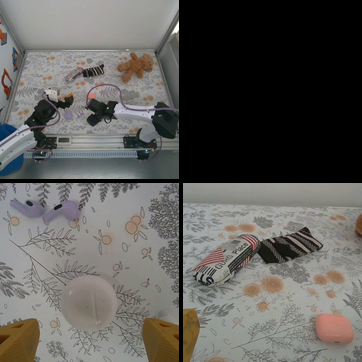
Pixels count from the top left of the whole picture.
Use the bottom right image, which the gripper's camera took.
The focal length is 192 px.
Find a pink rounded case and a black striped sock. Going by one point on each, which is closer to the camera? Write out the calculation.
Pink rounded case: pixel (334, 328), depth ≈ 29.5 cm
Black striped sock: pixel (288, 245), depth ≈ 45.2 cm
Compare the depths: 29.5 < 45.2
Closer: pink rounded case
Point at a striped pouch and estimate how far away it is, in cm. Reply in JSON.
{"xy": [228, 258], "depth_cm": 34.3}
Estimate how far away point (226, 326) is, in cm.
27.8
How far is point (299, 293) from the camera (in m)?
0.362
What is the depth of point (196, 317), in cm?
9.5
